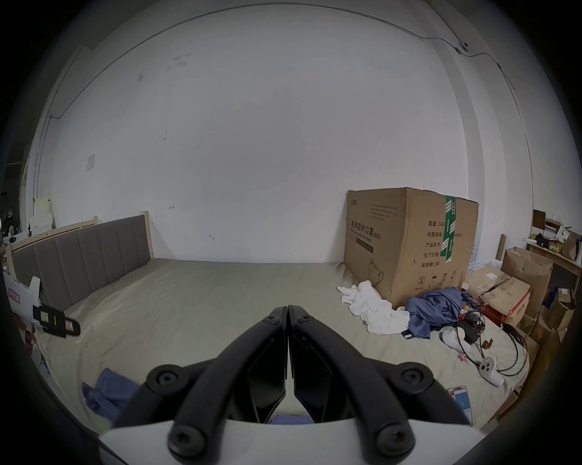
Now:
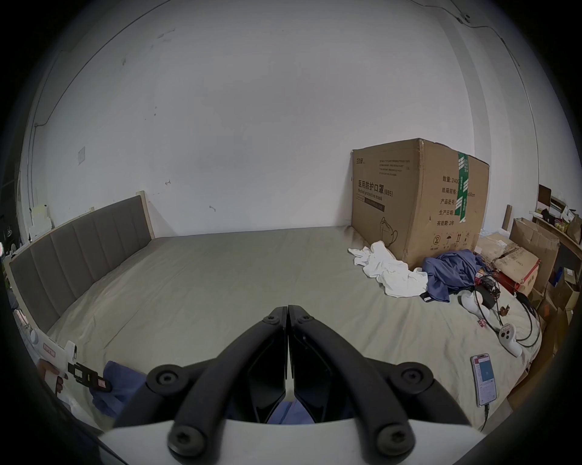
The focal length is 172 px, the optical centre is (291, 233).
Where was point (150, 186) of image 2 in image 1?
[154, 208]
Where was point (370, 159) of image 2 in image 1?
[362, 202]
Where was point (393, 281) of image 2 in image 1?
[376, 319]
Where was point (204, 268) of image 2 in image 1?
[201, 295]
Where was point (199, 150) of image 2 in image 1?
[204, 180]
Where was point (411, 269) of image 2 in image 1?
[394, 308]
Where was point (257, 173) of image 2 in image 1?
[256, 208]
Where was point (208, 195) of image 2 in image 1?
[209, 224]
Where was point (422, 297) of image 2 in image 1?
[403, 334]
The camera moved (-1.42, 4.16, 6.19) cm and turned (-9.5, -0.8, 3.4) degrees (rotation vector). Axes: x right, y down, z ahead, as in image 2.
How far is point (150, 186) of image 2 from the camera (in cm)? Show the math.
Match in image 1: (154, 208)
Lens distortion: too large to triangulate
Depth ≈ 99.3 cm
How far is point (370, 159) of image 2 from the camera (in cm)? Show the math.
Match in image 1: (362, 202)
Lens distortion: too large to triangulate
Depth ≈ 76.1 cm
